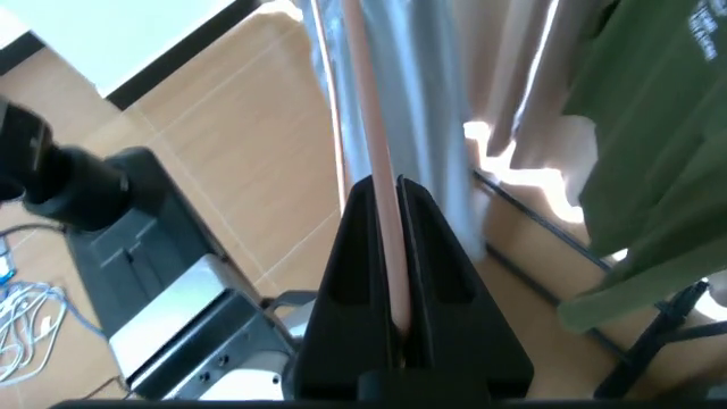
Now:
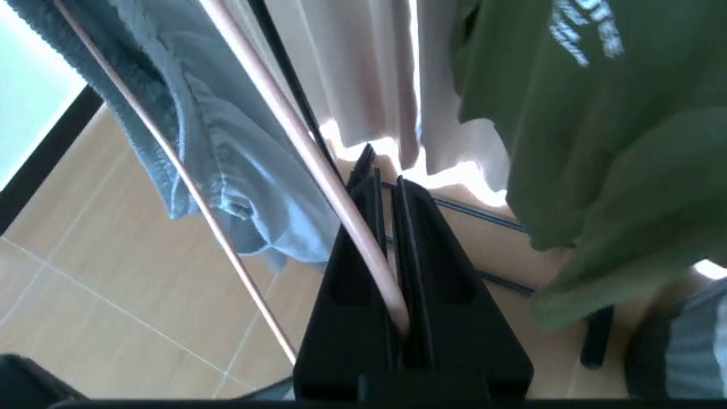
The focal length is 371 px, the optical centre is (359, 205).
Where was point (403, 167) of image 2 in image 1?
[489, 154]
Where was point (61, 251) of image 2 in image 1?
[173, 130]
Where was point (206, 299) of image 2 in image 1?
[271, 208]
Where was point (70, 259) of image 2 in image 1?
[178, 138]
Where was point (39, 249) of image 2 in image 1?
[157, 122]
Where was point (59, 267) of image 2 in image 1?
[167, 142]
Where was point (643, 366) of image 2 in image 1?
out of view
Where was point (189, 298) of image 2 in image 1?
[258, 202]
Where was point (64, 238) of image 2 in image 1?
[178, 119]
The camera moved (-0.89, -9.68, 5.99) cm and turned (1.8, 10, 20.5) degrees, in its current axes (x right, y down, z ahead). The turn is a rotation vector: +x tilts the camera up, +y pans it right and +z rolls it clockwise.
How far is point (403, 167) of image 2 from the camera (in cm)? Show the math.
Same point in image 1: (489, 154)
Lens distortion: small
Without the rotation = (489, 154) rotated by (-1.8, -10, -20.5) degrees = (398, 138)
Parallax in y = 138 − 167 = -29 px
Pixels from centre = 138 − 205 = -67 px
Depth = (focal length × move down − pixels from centre × move ahead) / parallax = (371 × (-9.68) − (-67) × 5.99) / (-29) = (-3591.28 − (-401.33)) / (-29) = -3189.95 / (-29) = 110.0 cm
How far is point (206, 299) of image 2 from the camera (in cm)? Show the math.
Same point in image 1: (271, 208)
Lens distortion: small
Without the rotation = (271, 208) rotated by (-1.8, -10, -20.5) degrees = (209, 264)
Parallax in y = 264 − 299 = -35 px
Pixels from centre = 264 − 205 = 59 px
Depth = (focal length × move down − pixels from centre × move ahead) / parallax = (371 × (-9.68) − 59 × 5.99) / (-35) = (-3591.28 − 353.41) / (-35) = -3944.69 / (-35) = 112.7 cm
